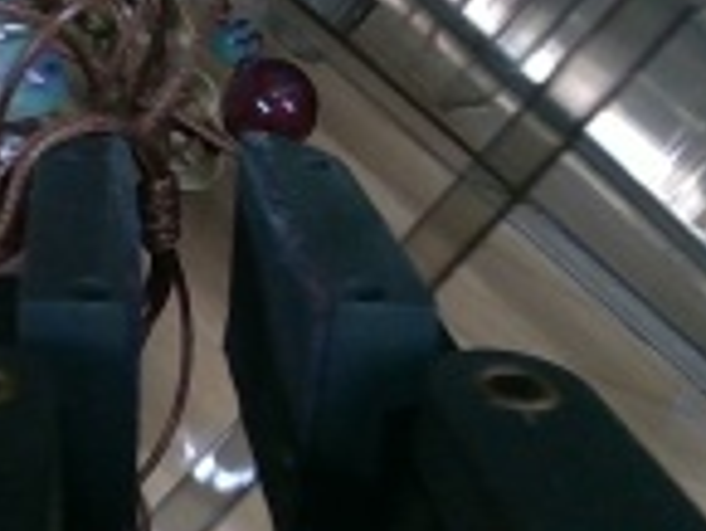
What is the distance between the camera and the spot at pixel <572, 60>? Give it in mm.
around 164 mm
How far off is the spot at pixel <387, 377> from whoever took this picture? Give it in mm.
around 79 mm
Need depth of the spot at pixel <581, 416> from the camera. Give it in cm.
around 7.4 cm
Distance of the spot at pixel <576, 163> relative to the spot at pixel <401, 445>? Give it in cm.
around 9.6 cm
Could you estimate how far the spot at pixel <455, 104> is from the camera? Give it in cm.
around 16.1 cm
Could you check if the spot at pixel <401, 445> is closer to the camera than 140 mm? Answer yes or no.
yes
